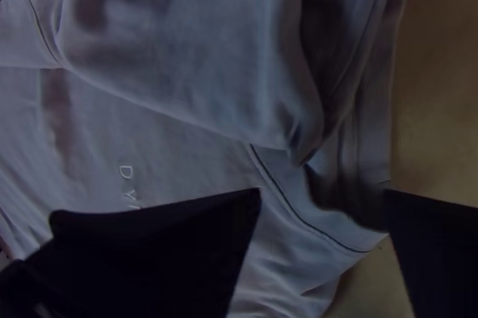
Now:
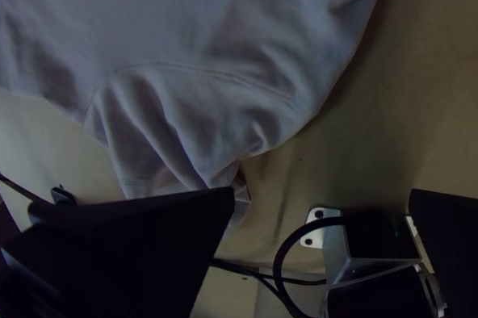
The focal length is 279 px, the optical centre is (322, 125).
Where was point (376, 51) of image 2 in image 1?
[352, 288]
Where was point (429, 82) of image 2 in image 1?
[405, 290]
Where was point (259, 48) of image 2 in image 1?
[256, 299]
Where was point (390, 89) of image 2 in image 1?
[369, 302]
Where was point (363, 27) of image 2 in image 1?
[335, 286]
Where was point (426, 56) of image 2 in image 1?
[399, 279]
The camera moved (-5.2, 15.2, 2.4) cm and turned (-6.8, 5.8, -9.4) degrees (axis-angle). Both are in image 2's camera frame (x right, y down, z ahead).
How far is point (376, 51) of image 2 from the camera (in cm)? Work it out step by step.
Same point in image 1: (352, 288)
Lens distortion: too large to triangulate
Depth by eye: about 17.7 cm
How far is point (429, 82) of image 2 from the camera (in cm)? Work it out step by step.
Same point in image 1: (405, 290)
Lens distortion: too large to triangulate
Depth by eye: about 19.1 cm
